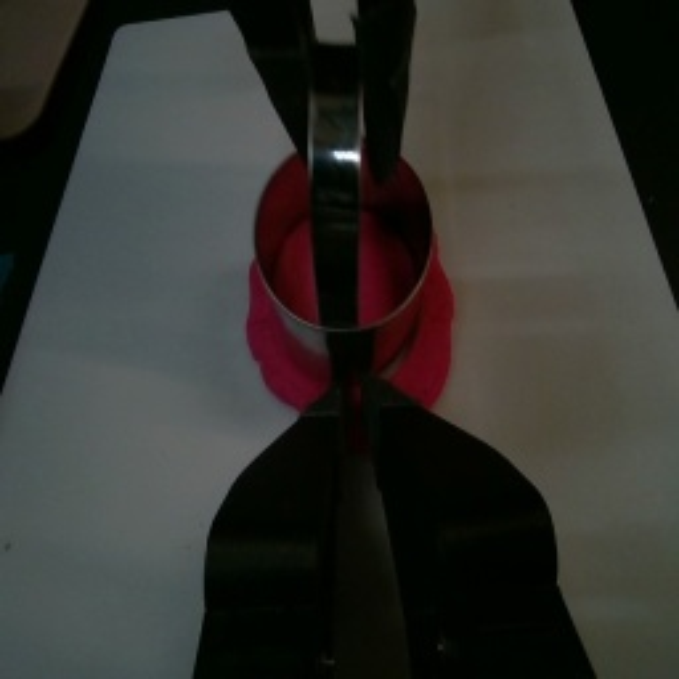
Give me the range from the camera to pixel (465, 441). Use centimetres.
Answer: That's 9.7 centimetres.
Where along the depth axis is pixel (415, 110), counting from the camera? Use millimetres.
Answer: I'd estimate 199 millimetres.
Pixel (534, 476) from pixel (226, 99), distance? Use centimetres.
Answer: Looks like 19.1 centimetres.
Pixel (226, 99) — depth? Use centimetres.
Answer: About 21.1 centimetres from the camera.
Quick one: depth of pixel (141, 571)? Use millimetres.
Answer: Estimated at 138 millimetres.
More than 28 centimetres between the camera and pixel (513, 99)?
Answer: no
